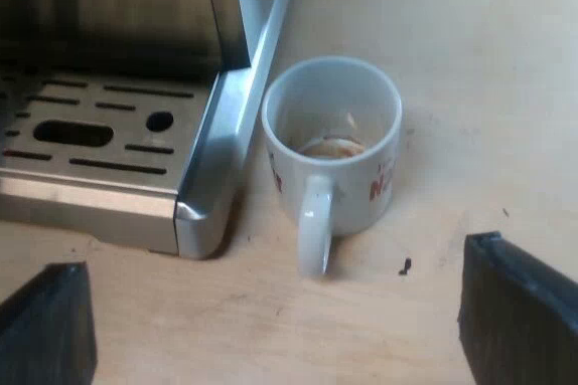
### Tell me which is smaller in real life, the handle seen at (314,223) or the white mug seen at (332,104).
The handle

### With the handle seen at (314,223) as the goal, is the required motion of the espresso machine seen at (107,32) to the left or to the right in the image?
Right

### In the picture, would the espresso machine seen at (107,32) be moved right or left to get to the white mug seen at (332,104)?
Right

### The white mug seen at (332,104) is the goal: which vertical direction on screen gets the handle seen at (314,223) there?
Up

